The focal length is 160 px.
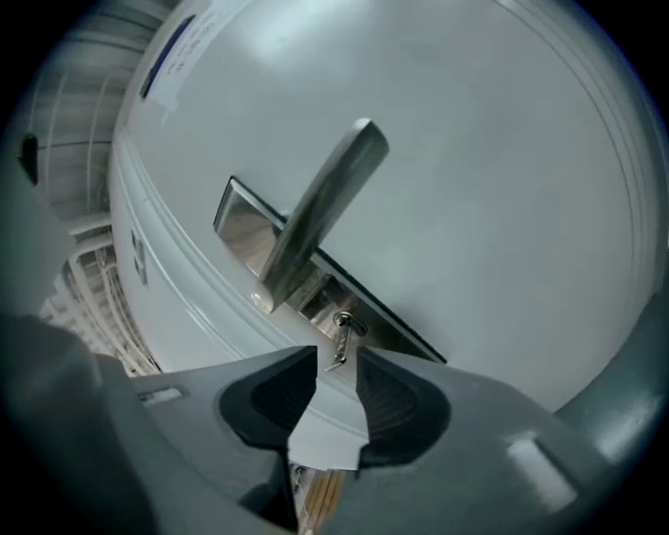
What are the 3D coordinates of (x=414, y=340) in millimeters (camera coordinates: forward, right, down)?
(140, 79, 72)

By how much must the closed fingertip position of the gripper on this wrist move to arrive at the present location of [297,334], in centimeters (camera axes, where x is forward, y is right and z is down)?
(7.9, -4.0, 3.1)

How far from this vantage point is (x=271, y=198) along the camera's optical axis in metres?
0.131

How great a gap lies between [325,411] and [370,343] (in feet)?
0.598

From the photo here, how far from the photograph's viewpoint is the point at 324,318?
154 mm

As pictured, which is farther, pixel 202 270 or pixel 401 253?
pixel 202 270

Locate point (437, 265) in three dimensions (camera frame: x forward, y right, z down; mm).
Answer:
(114, 82, -1)

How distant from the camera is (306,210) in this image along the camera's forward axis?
7.0 centimetres

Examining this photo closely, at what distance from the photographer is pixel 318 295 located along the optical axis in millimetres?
144

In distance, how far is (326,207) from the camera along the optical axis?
0.232ft

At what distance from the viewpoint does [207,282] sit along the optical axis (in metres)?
0.196

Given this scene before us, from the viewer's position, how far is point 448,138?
79 mm

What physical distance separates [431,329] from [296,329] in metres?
0.149

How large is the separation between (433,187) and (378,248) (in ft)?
0.201

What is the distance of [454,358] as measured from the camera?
0.456 ft

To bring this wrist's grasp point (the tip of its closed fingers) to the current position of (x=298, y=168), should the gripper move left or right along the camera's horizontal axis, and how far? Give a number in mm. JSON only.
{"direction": "left", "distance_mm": 23}

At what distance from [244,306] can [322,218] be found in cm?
18.5

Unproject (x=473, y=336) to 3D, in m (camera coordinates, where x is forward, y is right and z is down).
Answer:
(0.125, 0.142, 0.072)

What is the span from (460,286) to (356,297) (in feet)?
0.298

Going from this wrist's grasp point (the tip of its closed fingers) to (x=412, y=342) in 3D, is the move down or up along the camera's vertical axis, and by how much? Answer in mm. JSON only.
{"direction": "down", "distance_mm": 21}

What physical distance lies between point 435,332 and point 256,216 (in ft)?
0.670

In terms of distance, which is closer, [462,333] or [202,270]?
[462,333]

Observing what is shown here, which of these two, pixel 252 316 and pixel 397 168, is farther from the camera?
pixel 252 316

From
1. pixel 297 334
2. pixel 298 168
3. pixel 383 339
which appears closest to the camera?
pixel 298 168

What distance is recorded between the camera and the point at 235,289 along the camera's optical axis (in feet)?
0.625

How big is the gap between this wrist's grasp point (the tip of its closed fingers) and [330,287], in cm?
4.8

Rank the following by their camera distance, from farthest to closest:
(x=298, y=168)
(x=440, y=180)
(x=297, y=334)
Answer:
1. (x=297, y=334)
2. (x=298, y=168)
3. (x=440, y=180)
